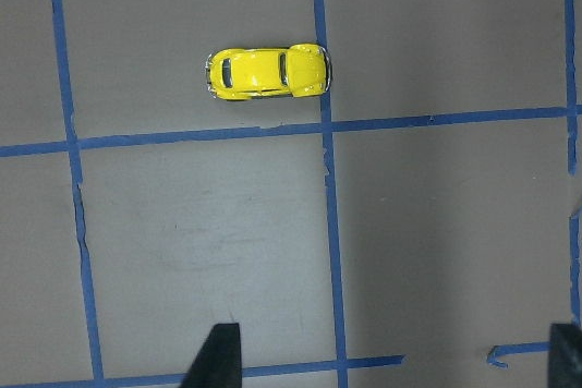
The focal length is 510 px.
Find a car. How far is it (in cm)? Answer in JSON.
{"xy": [269, 72], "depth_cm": 44.3}
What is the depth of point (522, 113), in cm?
49.2
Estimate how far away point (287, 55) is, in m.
0.445
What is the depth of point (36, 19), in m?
0.462
